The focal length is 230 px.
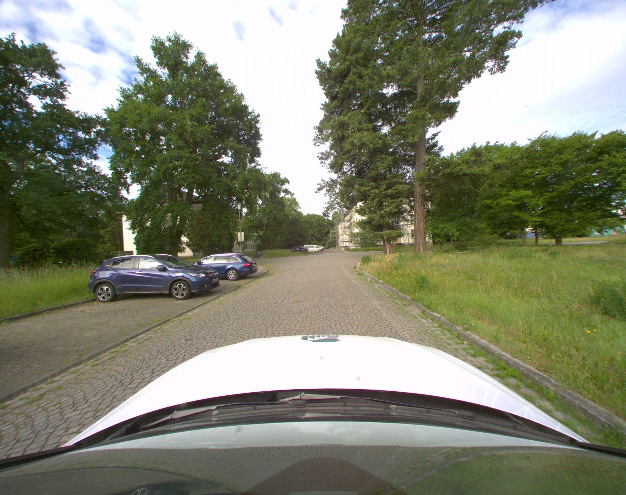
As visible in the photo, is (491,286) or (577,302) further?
(491,286)

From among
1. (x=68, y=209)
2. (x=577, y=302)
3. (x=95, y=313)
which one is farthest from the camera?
(x=68, y=209)

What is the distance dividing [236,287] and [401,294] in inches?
274

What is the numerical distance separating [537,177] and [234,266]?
27472 millimetres

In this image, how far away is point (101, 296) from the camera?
320 inches

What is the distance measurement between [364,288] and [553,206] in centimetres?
2761

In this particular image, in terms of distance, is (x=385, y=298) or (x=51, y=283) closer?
(x=385, y=298)

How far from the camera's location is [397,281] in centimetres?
820

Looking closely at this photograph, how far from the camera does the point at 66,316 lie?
6413 millimetres

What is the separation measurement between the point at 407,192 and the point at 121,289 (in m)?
19.9

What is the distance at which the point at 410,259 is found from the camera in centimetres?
1271

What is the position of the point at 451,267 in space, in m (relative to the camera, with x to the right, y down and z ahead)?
(4.96, 0.78, 8.67)

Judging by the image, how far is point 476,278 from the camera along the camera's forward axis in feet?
22.7

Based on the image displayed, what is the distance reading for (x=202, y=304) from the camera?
7427mm

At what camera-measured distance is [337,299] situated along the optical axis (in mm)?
6811

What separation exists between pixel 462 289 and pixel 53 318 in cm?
1070

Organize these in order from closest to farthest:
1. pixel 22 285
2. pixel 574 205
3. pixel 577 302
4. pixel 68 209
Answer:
pixel 577 302
pixel 22 285
pixel 68 209
pixel 574 205

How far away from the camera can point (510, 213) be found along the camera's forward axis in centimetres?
2596

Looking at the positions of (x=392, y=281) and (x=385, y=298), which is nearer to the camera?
(x=385, y=298)

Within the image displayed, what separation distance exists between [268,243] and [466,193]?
2099 inches

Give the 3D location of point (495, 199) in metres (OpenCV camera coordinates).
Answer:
(20.97, -5.38, 27.60)

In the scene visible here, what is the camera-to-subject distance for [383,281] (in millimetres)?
9143

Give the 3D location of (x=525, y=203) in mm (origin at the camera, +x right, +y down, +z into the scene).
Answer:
(22149, -4500, 24955)
